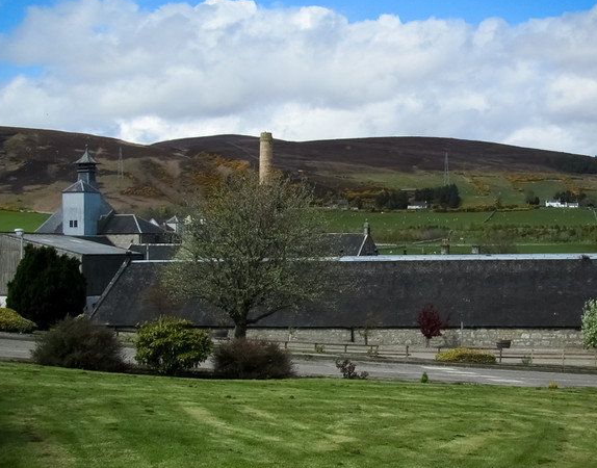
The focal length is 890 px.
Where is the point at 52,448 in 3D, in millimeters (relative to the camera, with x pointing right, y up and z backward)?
(-3458, -3021, -12578)

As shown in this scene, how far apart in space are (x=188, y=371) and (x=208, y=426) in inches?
537

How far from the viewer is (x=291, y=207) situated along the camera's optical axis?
1458 inches

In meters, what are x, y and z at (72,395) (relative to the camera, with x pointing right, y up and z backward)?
(-4.37, -3.12, -17.26)

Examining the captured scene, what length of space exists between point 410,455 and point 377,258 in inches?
1492

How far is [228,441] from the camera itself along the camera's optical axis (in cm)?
1384

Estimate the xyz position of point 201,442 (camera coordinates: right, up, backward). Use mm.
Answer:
(-1478, -3173, -13565)

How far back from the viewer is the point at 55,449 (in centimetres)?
1253

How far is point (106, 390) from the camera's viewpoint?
1874 centimetres

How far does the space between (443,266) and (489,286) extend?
3.03 meters

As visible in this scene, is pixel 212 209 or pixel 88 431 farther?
pixel 212 209

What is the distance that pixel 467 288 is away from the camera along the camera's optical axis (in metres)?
48.6

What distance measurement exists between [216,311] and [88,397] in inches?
1185

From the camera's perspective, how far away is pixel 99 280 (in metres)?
59.4

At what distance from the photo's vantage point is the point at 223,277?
3416 cm

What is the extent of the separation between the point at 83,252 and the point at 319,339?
20476 millimetres

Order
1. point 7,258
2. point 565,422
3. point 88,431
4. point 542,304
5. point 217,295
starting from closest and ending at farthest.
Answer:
point 88,431 → point 565,422 → point 217,295 → point 542,304 → point 7,258

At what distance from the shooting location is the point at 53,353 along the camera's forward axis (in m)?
26.3

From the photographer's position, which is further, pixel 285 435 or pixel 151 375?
pixel 151 375

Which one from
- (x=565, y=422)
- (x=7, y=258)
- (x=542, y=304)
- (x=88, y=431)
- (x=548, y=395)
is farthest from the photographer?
(x=7, y=258)

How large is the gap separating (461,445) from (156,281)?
3673cm

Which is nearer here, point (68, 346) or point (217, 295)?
point (68, 346)

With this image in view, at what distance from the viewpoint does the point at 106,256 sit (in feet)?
198
